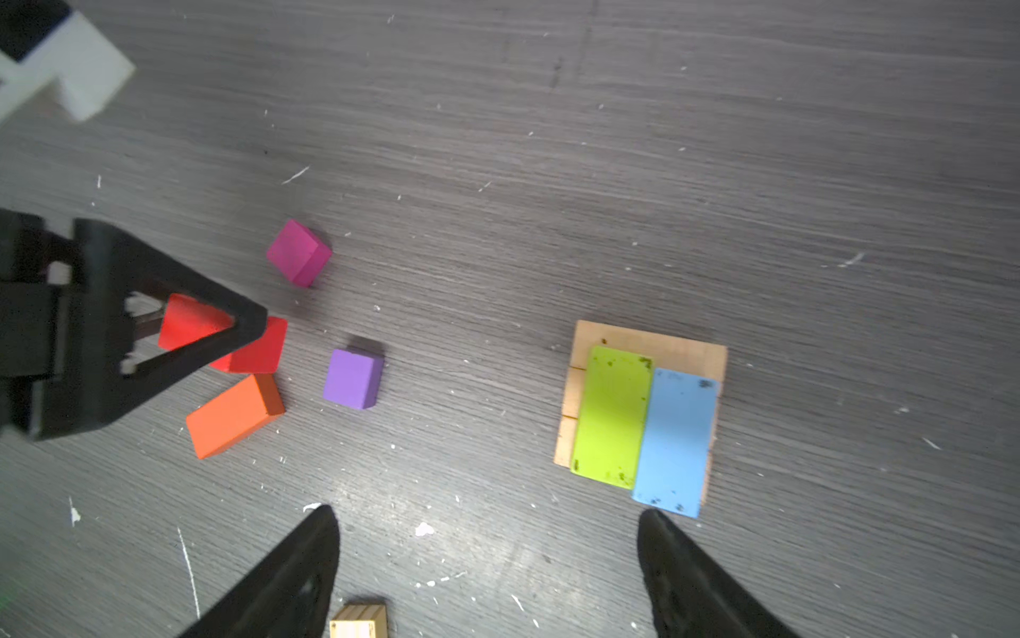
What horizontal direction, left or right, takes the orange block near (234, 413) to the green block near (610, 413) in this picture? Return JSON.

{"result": "right"}

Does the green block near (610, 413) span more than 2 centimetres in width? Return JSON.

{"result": true}

